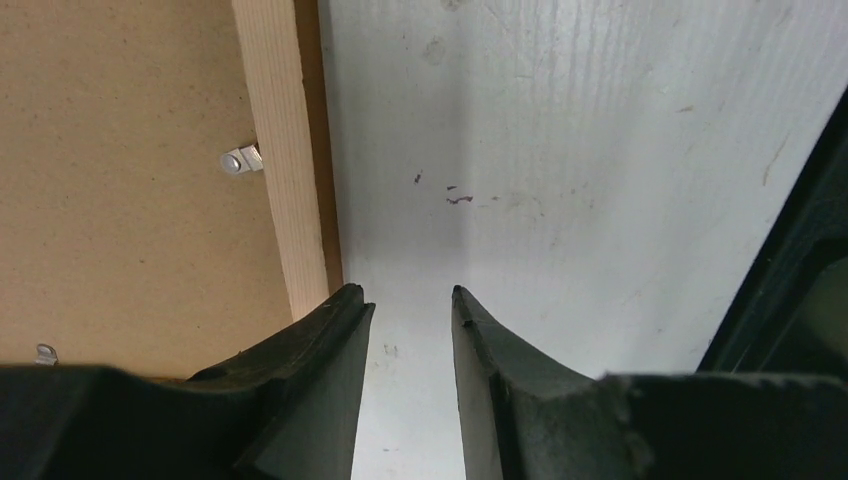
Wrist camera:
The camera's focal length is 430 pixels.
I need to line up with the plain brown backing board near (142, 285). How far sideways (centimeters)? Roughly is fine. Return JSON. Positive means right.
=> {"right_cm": -11}
